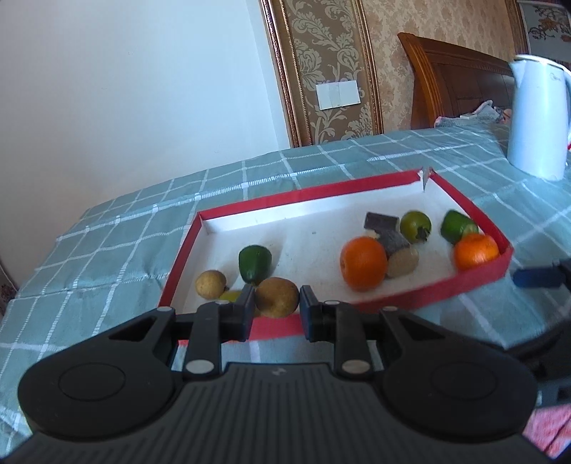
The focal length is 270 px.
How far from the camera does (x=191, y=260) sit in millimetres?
281

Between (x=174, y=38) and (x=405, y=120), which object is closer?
(x=174, y=38)

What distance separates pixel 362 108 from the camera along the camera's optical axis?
878 millimetres

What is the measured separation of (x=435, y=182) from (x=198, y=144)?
71.2 cm

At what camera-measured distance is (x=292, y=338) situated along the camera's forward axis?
7.55 inches

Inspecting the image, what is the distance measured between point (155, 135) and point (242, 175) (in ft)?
1.352

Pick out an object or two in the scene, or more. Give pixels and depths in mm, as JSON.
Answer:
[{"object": "white wall", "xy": [125, 89], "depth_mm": 637}, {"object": "small brown fruit", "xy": [276, 297], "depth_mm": 141}, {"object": "carved wooden headboard", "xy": [460, 75], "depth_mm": 963}, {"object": "red tray", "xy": [410, 293], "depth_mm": 166}]

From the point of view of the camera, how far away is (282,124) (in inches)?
32.49

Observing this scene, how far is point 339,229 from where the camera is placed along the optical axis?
29.9 cm

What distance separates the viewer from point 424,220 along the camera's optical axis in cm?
23.8

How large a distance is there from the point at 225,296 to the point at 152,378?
0.481 feet

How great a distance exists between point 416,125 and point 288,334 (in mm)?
1169

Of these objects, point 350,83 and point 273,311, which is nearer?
point 273,311

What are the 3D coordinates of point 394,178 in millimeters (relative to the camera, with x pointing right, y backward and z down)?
(155, -326, -63)

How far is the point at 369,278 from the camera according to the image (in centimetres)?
19.9

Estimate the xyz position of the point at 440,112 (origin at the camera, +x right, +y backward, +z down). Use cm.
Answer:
(69.3, -90.5, -48.4)

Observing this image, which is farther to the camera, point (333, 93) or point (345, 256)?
point (333, 93)

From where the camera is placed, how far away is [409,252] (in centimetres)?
20.6
